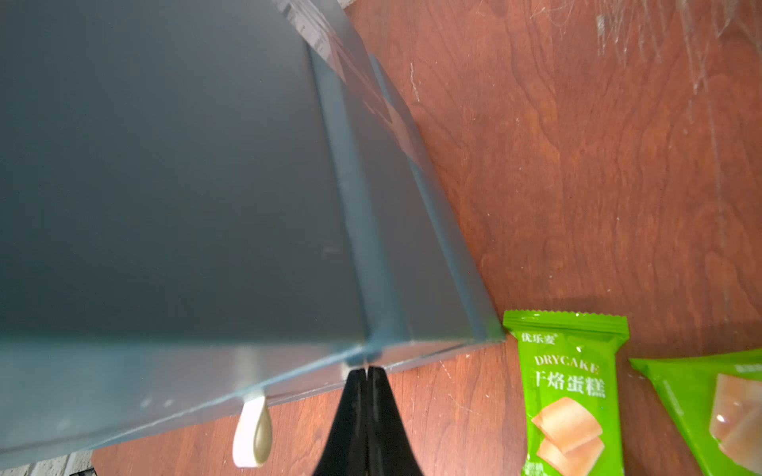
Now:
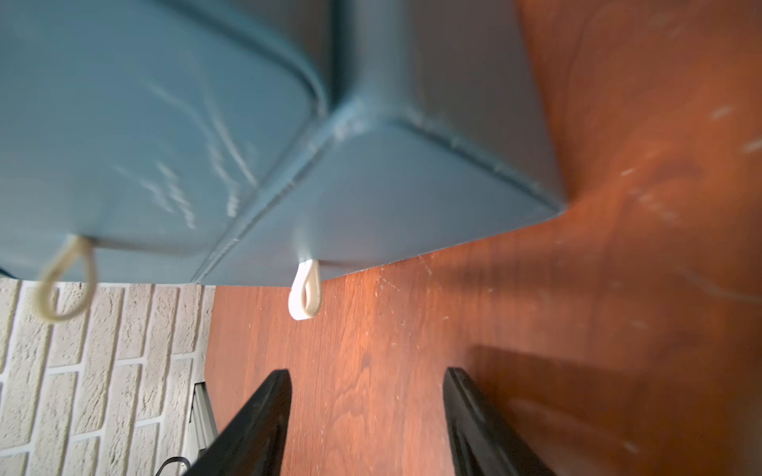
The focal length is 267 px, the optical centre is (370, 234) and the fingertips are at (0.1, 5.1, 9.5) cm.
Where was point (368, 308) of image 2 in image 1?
[322, 399]
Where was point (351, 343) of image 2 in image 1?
[307, 422]
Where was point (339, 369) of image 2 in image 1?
[295, 442]
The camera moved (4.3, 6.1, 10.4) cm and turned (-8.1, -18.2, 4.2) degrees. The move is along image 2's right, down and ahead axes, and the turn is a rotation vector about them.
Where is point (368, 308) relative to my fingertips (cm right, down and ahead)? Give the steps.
Match in image 1: (322, 399)
Lens distortion: small
Corrected for the turn = (322, 399) rotated by (8.1, 18.2, -4.2) degrees = (418, 350)
Disparity in x = 418 - 368 = 50 px
Pixels from centre = 418 - 370 = 48 px
Depth = (focal length · move right - pixels from centre · move ahead) / disparity = (267 · 4.3 - 48 · 10.4) / 50 = (1148.1 - 499.2) / 50 = 648.9 / 50 = 13.0 cm
Right of the camera ≈ -0.1 cm
Down from the camera ≈ 3.3 cm
From the fingertips = (right, down, depth) - fingertips = (-0.1, 3.3, 13.0) - (0.1, 5.1, 9.5) = (-0.2, -1.8, 3.5) cm
Between the fingers? no
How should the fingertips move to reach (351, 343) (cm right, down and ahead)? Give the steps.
Match in image 1: (307, 422)
Lens distortion: small
Corrected for the turn = (307, 422) rotated by (8.1, 18.2, -4.2) degrees = (406, 369)
Disparity in x = 406 - 351 = 55 px
Pixels from centre = 406 - 370 = 36 px
Depth = (focal length · move right - pixels from centre · move ahead) / disparity = (267 · 4.3 - 36 · 10.4) / 55 = (1148.1 - 374.4) / 55 = 773.7 / 55 = 14.1 cm
Right of the camera ≈ -1.0 cm
Down from the camera ≈ 5.3 cm
From the fingertips = (right, down, depth) - fingertips = (-1.0, 5.3, 14.1) - (0.1, 5.1, 9.5) = (-1.1, 0.2, 4.6) cm
Between the fingers? no
